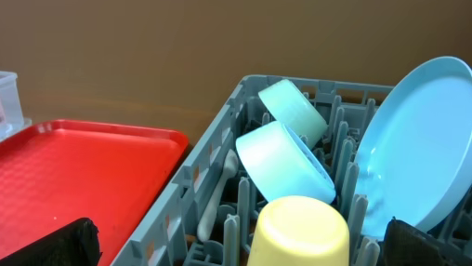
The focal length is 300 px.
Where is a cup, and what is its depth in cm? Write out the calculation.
Location: (287, 104)
Edge pixels: (271, 86), (318, 139)
Span in the image = √((318 - 271)² + (139 - 86)²) = 71 px
True span ≈ 10.1 cm
Depth = focal length × true span / span in the image = 300 × 10.1 / 71 = 42.7 cm
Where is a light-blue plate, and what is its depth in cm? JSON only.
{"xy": [420, 156], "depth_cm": 29.9}
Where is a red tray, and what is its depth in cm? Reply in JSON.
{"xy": [71, 170], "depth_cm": 44.3}
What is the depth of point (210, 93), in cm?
64.9
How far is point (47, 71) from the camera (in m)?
0.719
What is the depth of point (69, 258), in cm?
7.9
